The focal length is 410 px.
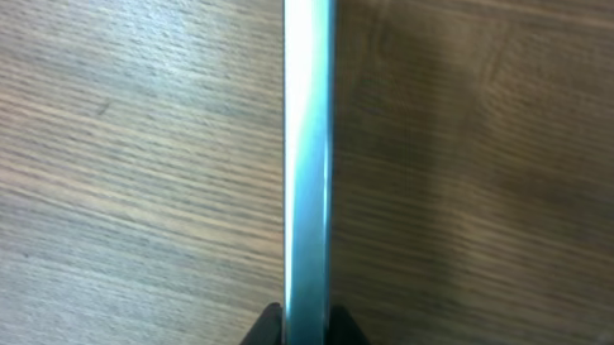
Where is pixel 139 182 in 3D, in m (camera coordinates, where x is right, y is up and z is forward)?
(-0.060, -0.004, 0.147)

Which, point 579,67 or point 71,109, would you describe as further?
point 71,109

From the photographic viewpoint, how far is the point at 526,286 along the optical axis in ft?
0.454

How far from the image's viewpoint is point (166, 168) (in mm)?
145

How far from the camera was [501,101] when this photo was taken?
0.424ft

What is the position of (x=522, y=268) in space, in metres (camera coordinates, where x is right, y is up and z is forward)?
(0.073, -0.033, 0.138)

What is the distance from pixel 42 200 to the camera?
15.2cm

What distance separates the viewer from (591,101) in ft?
0.414

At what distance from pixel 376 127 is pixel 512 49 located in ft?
0.156

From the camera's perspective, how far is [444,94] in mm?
131

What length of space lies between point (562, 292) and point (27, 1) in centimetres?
20.8

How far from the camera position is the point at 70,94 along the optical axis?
0.144m

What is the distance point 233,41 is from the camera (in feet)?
0.444

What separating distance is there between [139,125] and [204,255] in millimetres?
51

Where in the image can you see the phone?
(308, 143)

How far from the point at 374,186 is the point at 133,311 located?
0.339 ft
